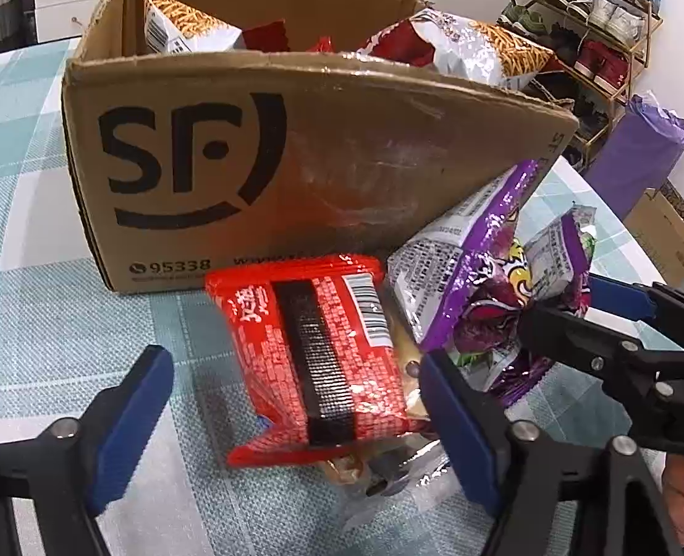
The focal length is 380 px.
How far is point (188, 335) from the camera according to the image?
20.4cm

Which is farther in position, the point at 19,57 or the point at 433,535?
the point at 19,57

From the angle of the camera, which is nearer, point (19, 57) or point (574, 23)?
point (19, 57)

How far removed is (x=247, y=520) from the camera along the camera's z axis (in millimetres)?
153

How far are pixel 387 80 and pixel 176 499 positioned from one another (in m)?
0.204

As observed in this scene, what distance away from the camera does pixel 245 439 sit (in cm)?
17.9

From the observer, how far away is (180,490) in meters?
0.152

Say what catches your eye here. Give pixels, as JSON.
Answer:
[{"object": "red packet", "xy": [312, 357]}, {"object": "cardboard box", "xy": [306, 159]}]

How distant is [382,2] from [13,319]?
38.8 cm

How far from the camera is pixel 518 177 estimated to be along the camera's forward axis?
19.3 centimetres

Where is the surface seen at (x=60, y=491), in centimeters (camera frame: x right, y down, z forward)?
(-4.7, 3.9, 4.5)

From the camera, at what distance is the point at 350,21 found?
0.950ft

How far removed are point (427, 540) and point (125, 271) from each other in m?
0.221

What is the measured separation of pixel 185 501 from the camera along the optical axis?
0.488 ft

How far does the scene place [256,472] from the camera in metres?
0.170

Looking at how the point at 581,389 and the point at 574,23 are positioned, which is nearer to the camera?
the point at 581,389

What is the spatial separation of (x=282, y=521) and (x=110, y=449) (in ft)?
0.422

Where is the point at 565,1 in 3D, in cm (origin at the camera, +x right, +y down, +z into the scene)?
(150.9, -169.5, 163.5)
